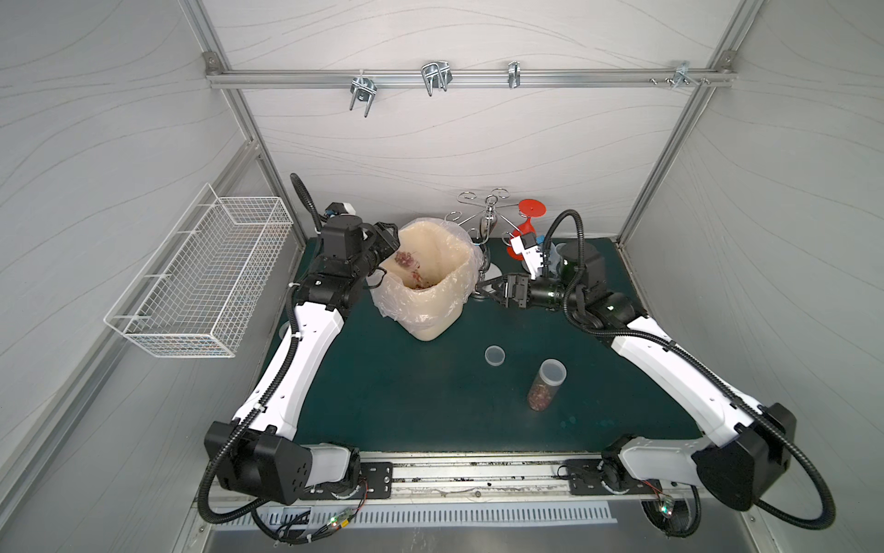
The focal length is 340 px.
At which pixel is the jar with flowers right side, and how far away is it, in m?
(552, 372), 0.741 m
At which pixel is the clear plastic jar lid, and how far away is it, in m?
(494, 355), 0.947 m
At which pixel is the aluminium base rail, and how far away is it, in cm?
(564, 477), 75.1 cm
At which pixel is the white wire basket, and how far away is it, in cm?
(200, 292), 69.9 cm
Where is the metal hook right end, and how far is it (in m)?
(682, 71), 0.780 m
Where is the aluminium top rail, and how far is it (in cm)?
(428, 79), 77.7 cm
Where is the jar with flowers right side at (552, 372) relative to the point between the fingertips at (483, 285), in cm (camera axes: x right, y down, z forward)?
15.6, 19.3, 4.2
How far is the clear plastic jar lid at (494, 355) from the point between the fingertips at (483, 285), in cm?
32.8
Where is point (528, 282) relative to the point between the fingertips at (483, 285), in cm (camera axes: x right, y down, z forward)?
7.6, -0.9, -7.5
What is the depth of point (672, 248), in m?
0.86
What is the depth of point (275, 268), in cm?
74.0
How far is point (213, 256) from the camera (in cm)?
75.5
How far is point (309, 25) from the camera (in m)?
0.76
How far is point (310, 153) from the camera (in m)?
1.00
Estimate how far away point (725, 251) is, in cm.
81.9
